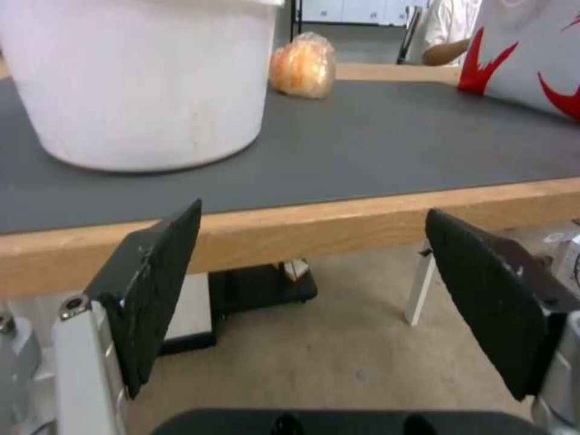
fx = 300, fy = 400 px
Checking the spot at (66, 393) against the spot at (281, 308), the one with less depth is the spot at (66, 393).
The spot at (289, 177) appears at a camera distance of 9.8 inches.
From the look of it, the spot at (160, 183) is 8.9 inches from the camera.
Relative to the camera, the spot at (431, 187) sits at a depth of 10.0 inches.
